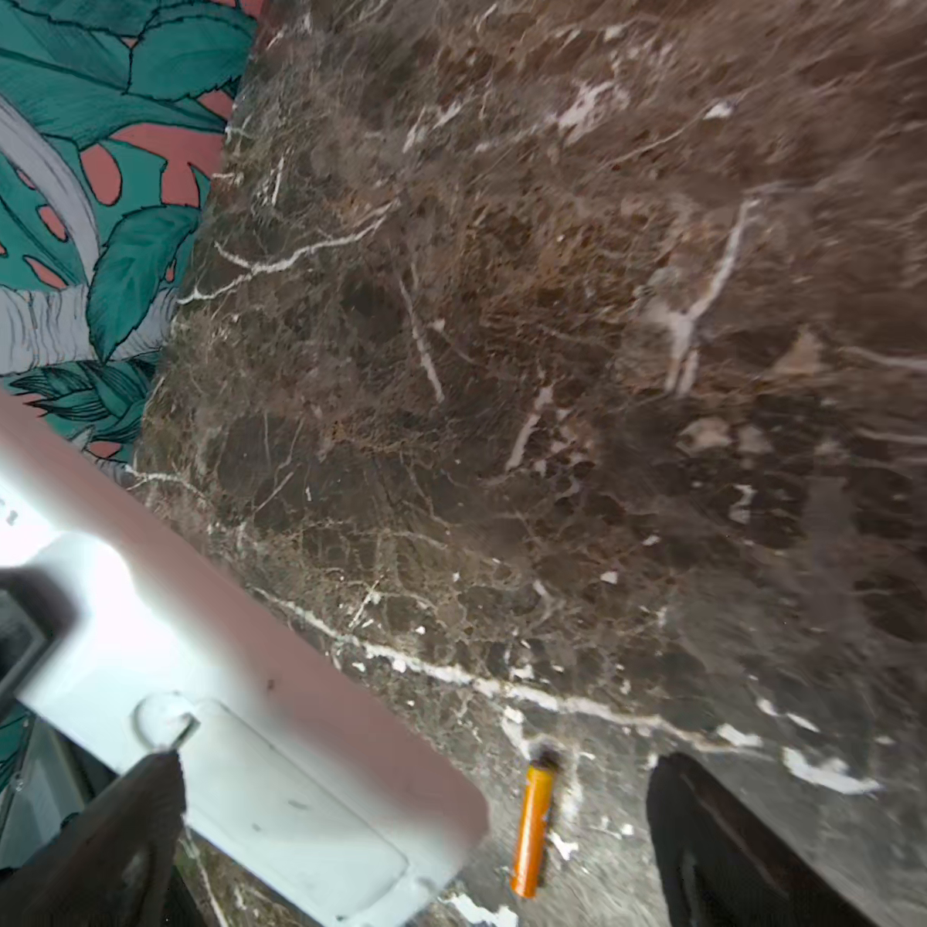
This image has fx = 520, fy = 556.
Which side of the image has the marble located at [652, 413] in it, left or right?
right
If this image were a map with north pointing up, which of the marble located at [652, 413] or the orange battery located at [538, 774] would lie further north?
the marble
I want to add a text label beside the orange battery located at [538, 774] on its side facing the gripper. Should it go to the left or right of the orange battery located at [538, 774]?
left
